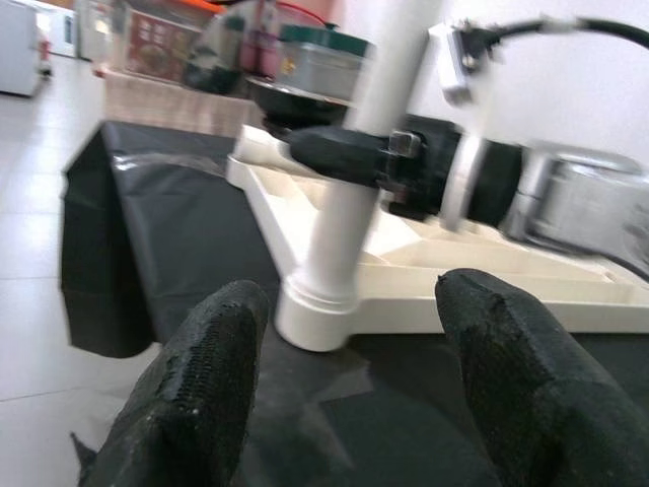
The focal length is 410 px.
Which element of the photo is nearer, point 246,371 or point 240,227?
point 246,371

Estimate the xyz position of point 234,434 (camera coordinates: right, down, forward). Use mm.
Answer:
(-16, 33, 71)

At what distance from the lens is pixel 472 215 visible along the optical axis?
22.7cm

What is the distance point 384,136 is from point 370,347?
0.159 m

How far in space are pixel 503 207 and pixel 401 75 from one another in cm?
9.0

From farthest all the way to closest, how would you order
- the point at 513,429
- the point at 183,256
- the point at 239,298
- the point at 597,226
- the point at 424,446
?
the point at 183,256 > the point at 424,446 > the point at 597,226 > the point at 239,298 > the point at 513,429

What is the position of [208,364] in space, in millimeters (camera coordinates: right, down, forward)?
(-19, 20, 66)

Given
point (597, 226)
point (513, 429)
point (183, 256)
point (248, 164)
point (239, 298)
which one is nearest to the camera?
point (513, 429)

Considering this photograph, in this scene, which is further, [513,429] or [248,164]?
[248,164]

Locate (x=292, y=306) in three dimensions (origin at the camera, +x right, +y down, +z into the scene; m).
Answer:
(-0.025, 0.045, 0.284)

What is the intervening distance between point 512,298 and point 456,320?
1.5 cm

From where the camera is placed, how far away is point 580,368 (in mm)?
60

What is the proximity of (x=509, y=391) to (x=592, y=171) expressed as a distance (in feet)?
0.532

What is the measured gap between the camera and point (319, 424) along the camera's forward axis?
23.6cm

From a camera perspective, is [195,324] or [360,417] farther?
[360,417]

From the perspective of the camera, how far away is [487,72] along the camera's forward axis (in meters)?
0.205

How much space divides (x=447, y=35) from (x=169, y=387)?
210 millimetres

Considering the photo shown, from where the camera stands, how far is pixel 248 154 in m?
0.529

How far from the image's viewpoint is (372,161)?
227 mm

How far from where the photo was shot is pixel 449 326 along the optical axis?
0.091m

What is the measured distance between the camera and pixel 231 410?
70 millimetres

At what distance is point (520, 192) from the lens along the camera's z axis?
210mm

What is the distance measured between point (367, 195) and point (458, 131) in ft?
0.205
